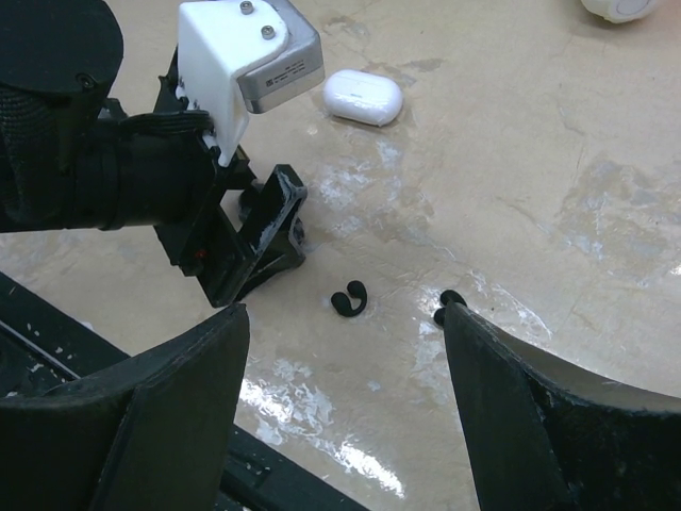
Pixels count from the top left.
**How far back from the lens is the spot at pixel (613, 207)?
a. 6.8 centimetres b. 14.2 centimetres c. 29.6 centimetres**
c

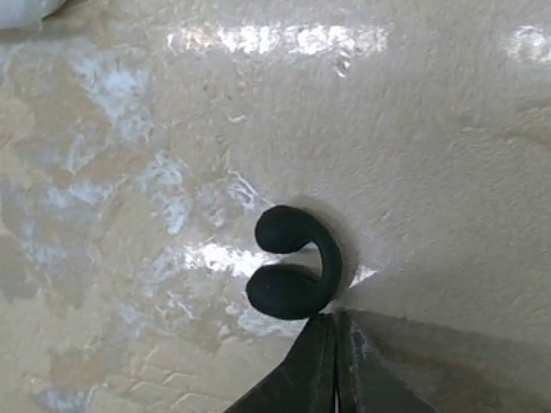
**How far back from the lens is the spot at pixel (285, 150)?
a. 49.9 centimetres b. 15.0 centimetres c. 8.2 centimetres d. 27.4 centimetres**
b

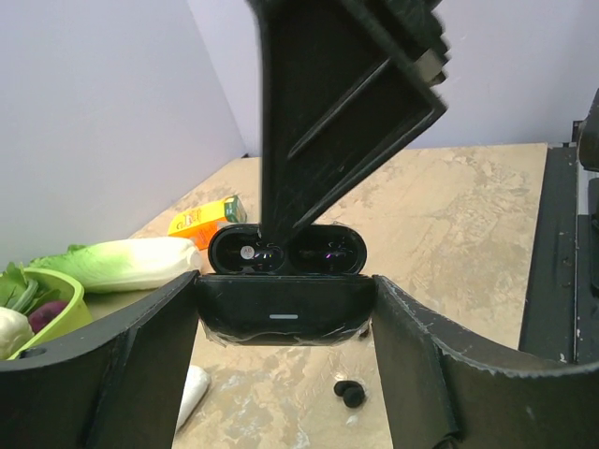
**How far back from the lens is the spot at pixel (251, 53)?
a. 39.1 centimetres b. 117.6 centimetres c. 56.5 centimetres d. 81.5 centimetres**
d

